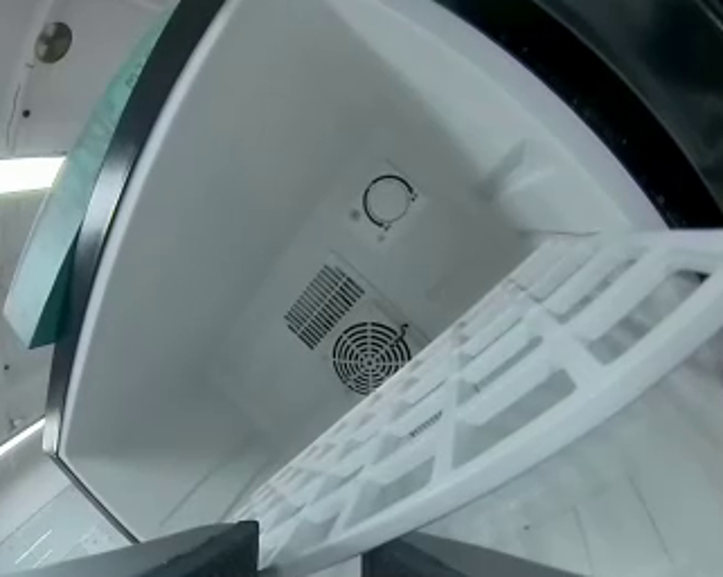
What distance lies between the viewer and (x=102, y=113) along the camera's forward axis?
0.440 feet

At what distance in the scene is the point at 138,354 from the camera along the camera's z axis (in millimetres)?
212

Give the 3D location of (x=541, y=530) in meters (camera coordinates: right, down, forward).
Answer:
(0.195, 0.237, 0.278)

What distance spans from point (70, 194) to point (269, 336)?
250 mm

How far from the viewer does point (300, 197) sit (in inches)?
10.69

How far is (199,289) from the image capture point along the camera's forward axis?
230 millimetres

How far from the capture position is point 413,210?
30.2 cm

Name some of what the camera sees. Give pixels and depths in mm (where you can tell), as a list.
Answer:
- back wall [343, 183]: 307 mm
- shelf [503, 400]

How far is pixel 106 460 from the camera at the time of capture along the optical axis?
0.735 feet

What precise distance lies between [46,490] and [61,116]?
3.896 m

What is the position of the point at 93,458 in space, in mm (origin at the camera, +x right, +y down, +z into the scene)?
(-233, 141, 216)

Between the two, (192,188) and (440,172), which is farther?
(440,172)

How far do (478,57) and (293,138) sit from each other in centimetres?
12.6

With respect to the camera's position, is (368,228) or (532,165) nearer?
(532,165)

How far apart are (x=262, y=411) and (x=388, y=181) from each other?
0.290 meters

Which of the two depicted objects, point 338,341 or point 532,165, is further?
point 338,341

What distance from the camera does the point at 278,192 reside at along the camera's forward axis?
0.763 feet

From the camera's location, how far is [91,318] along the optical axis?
149mm
